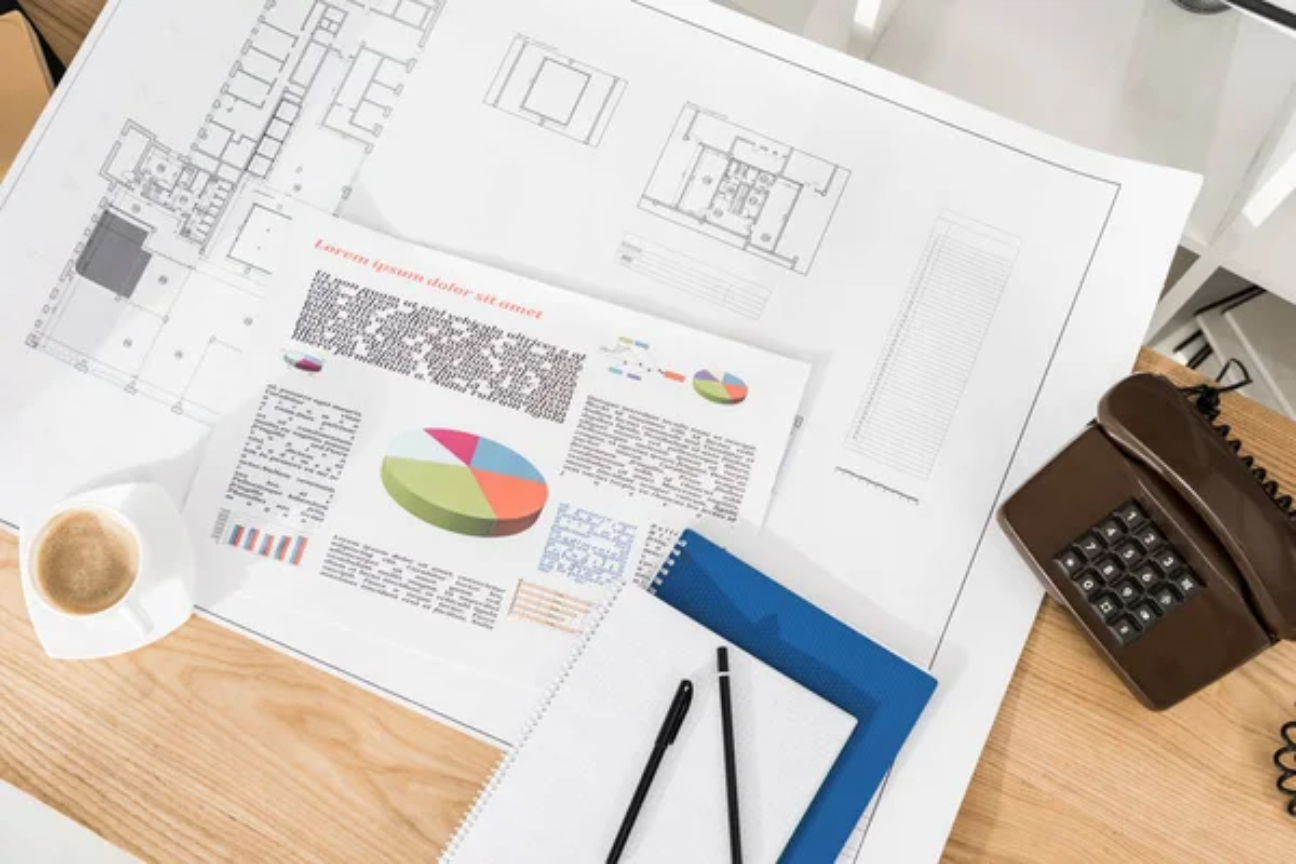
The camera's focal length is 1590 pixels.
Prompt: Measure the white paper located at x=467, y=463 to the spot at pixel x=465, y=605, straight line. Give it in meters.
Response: 0.073 meters

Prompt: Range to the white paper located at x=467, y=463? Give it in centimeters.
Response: 82.5 centimeters

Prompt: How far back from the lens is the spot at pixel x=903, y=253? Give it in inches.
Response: 33.6 inches

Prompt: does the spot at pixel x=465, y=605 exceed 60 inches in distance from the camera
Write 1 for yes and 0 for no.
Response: 0

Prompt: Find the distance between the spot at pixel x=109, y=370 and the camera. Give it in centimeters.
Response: 84.5 centimeters

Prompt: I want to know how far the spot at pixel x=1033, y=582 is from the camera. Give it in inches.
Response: 32.3 inches

